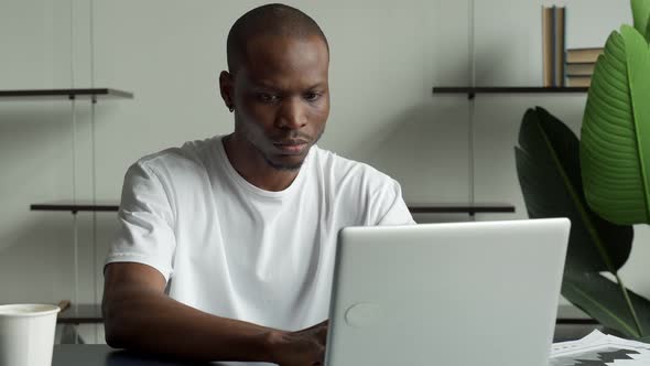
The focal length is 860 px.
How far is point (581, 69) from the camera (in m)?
2.758
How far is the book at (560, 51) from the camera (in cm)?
274.4
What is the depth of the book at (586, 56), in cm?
274.8
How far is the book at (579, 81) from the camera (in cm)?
275.6
